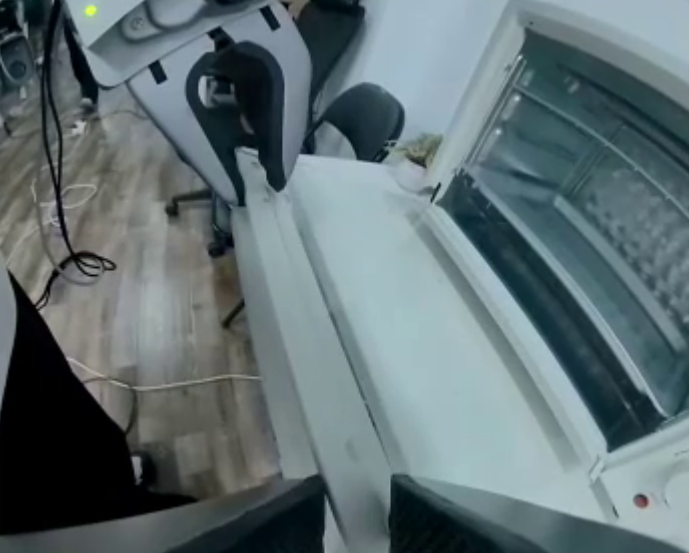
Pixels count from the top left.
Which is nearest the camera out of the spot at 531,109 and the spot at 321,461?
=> The spot at 321,461.
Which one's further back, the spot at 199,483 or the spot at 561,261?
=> The spot at 199,483.
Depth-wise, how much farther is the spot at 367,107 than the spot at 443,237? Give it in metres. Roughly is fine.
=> 0.54 m.
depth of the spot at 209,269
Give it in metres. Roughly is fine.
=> 1.24 m.
